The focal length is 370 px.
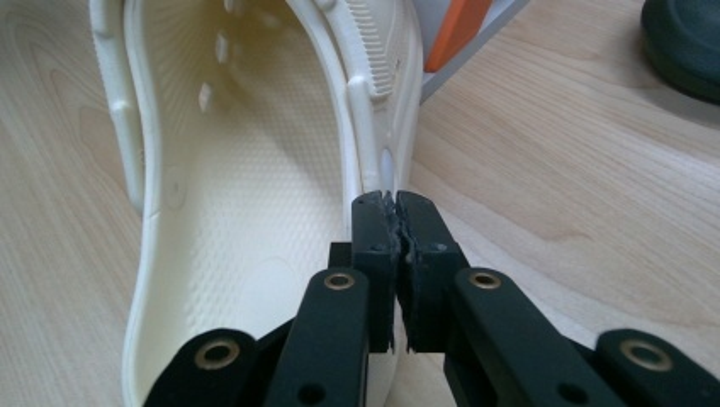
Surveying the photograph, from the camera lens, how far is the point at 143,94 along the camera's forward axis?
11.8 centimetres

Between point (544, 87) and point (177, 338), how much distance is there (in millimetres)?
213

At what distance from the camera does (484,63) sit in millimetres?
211

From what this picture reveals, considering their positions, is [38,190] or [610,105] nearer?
[610,105]

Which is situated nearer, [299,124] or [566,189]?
[566,189]

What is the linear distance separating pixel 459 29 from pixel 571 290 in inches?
5.24

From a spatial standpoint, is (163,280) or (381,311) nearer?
(381,311)

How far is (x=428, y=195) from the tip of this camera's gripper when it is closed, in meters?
0.070

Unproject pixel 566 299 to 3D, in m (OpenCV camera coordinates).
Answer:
(0.082, 0.038, 0.145)

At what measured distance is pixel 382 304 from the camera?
0.075m

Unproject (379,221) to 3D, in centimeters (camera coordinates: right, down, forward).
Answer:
(0.5, 0.4, 8.9)

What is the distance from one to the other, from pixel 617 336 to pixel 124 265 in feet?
0.674

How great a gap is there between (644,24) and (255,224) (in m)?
0.216

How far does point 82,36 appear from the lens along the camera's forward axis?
29.2cm

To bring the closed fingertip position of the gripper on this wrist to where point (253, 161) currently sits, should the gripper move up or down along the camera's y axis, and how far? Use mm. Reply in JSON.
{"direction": "up", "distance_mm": 27}

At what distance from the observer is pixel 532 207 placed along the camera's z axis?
0.166 metres

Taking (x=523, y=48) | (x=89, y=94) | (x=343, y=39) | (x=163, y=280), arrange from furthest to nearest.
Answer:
(x=89, y=94) > (x=523, y=48) > (x=163, y=280) > (x=343, y=39)

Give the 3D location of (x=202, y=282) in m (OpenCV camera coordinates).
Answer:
(-0.069, 0.035, 0.162)

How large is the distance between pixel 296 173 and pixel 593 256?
13.8cm

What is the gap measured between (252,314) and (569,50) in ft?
0.714

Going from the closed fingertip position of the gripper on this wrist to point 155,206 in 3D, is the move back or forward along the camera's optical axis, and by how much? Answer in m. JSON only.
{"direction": "forward", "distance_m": 0.019}

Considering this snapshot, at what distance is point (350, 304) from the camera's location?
0.064 m

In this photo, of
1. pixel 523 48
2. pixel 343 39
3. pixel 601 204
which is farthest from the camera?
pixel 523 48

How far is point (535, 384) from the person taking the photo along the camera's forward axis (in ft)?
0.158

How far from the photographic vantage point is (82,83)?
0.863 feet

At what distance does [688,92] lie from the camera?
181 millimetres

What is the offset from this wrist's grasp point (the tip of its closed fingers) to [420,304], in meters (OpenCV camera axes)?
(0.004, 0.014, -0.037)
